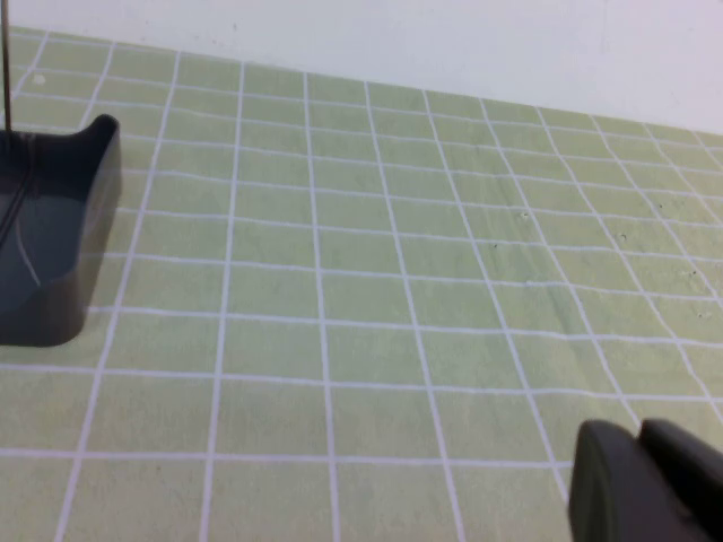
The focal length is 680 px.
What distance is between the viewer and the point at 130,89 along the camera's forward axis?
523 millimetres

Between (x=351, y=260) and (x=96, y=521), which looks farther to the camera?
(x=351, y=260)

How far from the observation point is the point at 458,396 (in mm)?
355

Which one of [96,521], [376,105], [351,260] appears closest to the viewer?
[96,521]

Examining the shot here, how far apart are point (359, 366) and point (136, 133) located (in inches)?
9.70

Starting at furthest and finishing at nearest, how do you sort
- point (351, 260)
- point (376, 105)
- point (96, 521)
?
1. point (376, 105)
2. point (351, 260)
3. point (96, 521)

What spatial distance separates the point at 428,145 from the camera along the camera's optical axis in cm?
55.8

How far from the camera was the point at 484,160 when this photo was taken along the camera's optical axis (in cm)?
55.8

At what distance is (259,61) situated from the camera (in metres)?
0.602

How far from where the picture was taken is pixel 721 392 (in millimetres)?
403

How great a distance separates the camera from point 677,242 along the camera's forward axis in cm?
52.3

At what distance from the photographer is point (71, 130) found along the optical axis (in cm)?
46.5

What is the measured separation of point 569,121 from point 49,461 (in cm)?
54.4

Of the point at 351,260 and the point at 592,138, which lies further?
the point at 592,138

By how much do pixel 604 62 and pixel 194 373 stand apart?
0.492 meters

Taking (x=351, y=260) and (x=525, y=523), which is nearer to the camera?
(x=525, y=523)

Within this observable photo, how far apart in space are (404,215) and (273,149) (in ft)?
0.364

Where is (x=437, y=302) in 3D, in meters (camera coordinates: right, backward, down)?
(0.047, -0.410, 0.010)

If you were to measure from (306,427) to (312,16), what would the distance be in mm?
392

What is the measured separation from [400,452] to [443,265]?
0.152 meters

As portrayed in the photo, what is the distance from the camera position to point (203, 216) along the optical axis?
425 mm

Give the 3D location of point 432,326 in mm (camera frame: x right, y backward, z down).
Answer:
(42, -392, 23)

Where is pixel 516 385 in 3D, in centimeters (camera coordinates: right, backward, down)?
(8.5, -37.1, 5.4)
